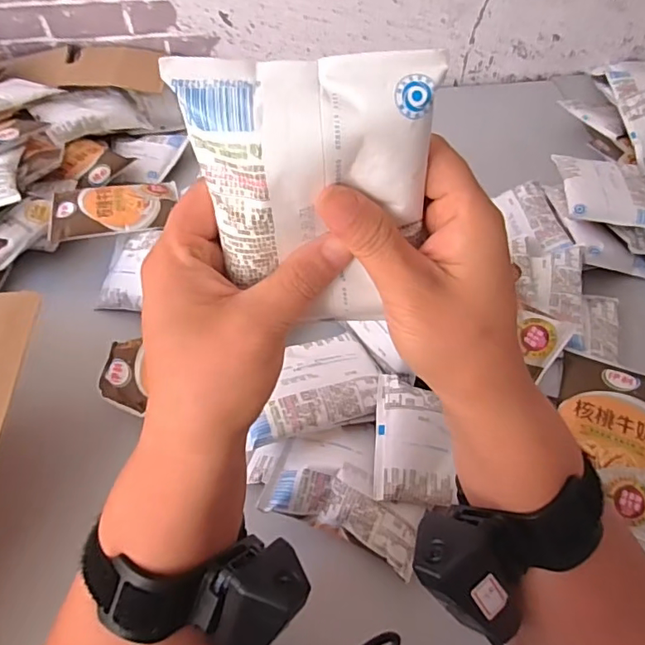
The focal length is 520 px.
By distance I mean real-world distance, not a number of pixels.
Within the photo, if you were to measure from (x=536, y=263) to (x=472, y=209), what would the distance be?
0.331 meters

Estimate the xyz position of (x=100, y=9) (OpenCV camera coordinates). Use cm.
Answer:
(-30.4, -43.8, 74.1)

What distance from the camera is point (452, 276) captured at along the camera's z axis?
20.6 centimetres

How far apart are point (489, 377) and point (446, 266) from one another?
0.050 m

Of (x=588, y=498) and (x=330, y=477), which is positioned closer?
(x=588, y=498)

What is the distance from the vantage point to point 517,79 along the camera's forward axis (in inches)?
32.42

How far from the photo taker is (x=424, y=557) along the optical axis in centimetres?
23.7

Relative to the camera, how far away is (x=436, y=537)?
24.1 centimetres

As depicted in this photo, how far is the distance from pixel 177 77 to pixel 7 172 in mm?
496

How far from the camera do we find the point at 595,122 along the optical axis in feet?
2.129

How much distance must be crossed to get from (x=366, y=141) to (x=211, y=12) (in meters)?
0.690

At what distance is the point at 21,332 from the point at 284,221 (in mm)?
320

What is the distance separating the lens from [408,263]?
0.207 meters

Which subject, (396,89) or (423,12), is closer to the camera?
(396,89)

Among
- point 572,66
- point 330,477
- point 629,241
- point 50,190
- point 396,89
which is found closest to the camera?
point 396,89

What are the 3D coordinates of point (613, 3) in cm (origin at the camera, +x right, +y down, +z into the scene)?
(44.8, -48.9, 73.1)

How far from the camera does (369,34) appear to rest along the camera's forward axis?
0.769 meters

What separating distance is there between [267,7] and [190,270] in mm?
671

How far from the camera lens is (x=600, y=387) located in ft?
1.398

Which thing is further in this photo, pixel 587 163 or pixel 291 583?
pixel 587 163

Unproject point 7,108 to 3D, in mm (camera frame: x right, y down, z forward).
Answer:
(-374, -260, 657)

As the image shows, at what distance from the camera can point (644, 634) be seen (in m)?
0.266

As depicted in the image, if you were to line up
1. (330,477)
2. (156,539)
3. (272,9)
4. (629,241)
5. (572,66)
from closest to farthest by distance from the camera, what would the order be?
(156,539) → (330,477) → (629,241) → (272,9) → (572,66)
